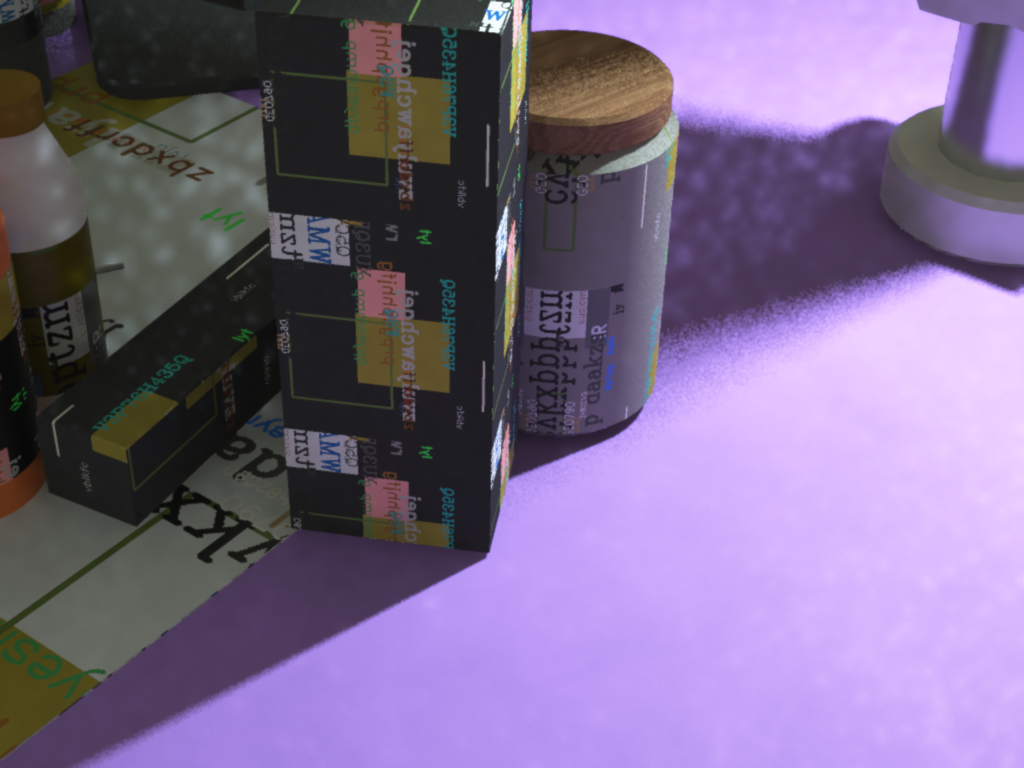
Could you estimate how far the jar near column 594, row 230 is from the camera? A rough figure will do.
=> approx. 24 inches
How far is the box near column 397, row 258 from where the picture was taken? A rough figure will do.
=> approx. 22 inches
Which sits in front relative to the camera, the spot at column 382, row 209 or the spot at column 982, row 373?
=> the spot at column 382, row 209
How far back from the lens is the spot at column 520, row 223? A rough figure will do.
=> approx. 24 inches
